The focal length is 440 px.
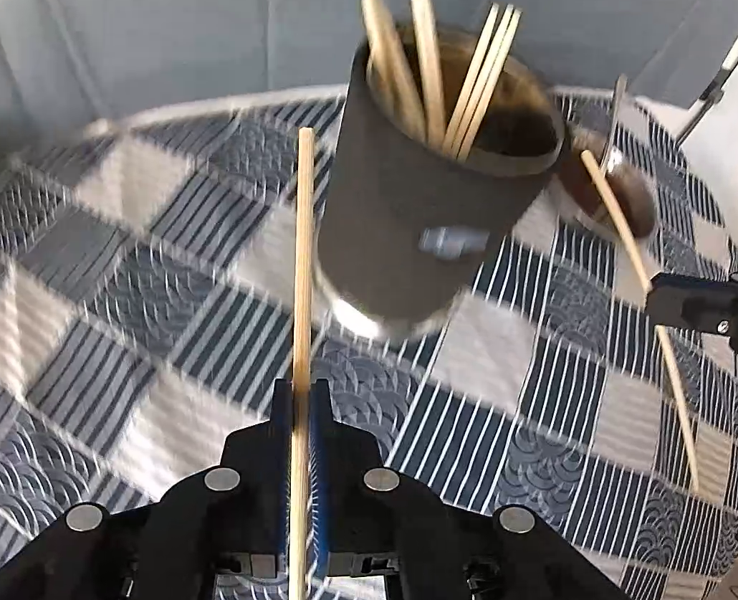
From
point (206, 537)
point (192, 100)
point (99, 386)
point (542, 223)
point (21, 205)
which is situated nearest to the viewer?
point (206, 537)

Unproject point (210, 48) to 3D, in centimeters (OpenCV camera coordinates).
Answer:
(-11.6, -19.5, 28.4)

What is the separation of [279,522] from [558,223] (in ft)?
1.252

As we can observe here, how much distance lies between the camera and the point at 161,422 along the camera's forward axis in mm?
236

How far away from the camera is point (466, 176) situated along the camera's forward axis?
0.164 metres

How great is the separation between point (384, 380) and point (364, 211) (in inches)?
4.69

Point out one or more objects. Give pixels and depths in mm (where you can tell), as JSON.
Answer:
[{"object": "dark cylindrical holder", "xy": [435, 218], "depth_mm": 188}, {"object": "single chopstick", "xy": [302, 261]}]

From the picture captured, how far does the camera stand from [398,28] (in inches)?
7.47

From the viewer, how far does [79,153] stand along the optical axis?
297 millimetres

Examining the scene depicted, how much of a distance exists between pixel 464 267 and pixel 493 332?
10.4 centimetres

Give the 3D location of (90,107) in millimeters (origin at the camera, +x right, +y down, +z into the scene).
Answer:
(-222, -159, 281)

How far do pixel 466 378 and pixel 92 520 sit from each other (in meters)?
0.266

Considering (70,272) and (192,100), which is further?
(192,100)

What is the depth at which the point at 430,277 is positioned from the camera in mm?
233

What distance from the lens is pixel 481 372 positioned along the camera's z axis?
11.84 inches

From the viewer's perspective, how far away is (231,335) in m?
0.270

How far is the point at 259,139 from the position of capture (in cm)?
34.2
